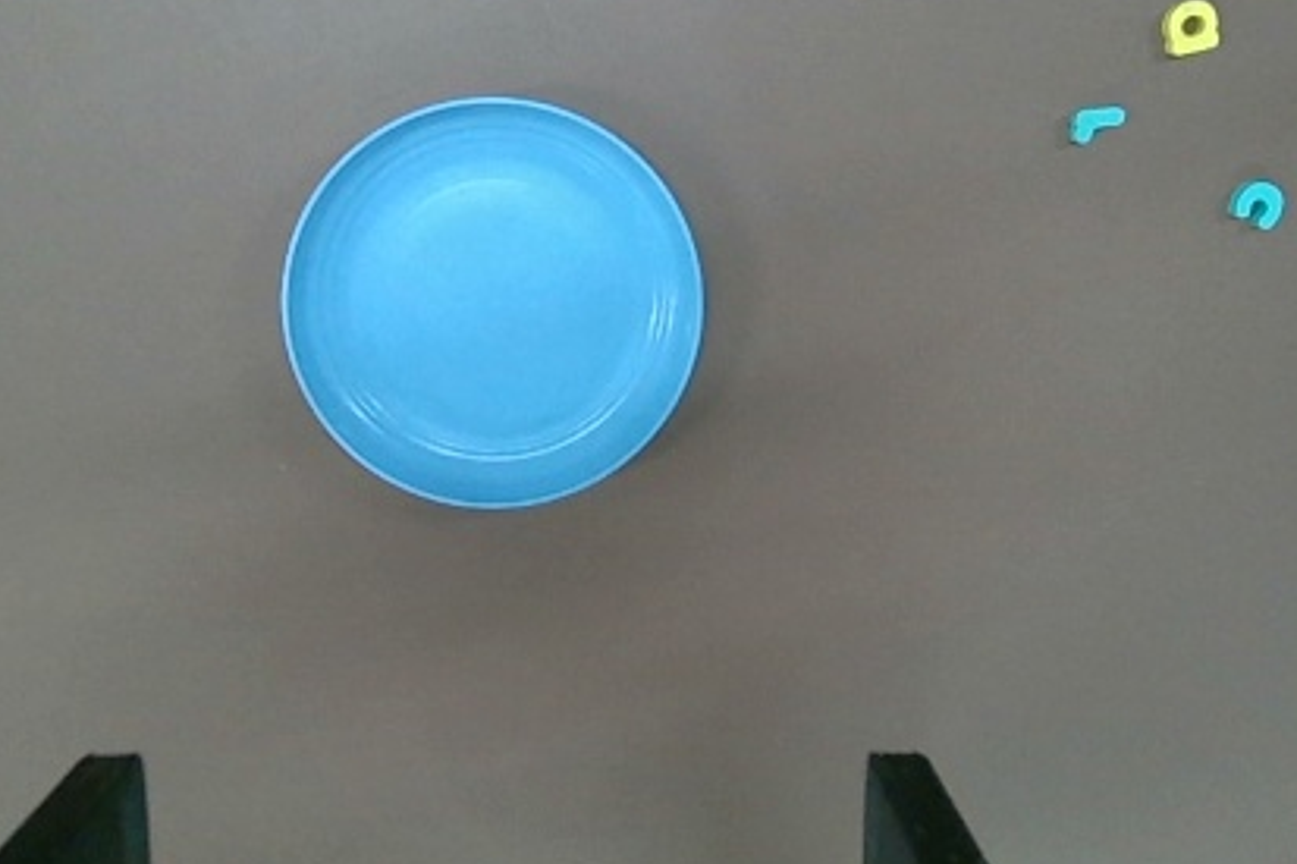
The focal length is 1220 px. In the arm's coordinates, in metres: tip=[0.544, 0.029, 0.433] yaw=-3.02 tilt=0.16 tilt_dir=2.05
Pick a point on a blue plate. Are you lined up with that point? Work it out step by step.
Blue plate: pixel (491, 265)
Going straight down, the gripper lands at: (513, 237)
Offset right in the image ≈ -0.012 m
Offset up in the image ≈ -0.014 m
Image right, in the arm's axes = (cos(yaw), sin(yaw)) = (cos(-3.02), sin(-3.02)) = (-0.993, -0.121)
Image up, in the arm's axes = (-sin(yaw), cos(yaw)) = (0.121, -0.993)
Move = offset right × image right + offset up × image up = -0.012 × (-0.993, -0.121) + (-0.014) × (0.121, -0.993) = (0.010, 0.015) m
Goal = tip + move = (0.544, 0.029) + (0.010, 0.015) = (0.554, 0.044) m
Distance to move = √(0.010² + 0.015²) = 0.018 m
Lined up (within 0.02 m)? 0.018 < 0.02, so yes
